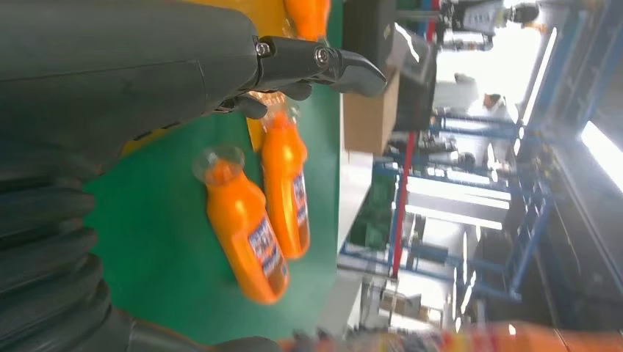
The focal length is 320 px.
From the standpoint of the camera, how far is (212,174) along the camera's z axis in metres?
0.375

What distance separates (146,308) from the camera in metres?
0.357
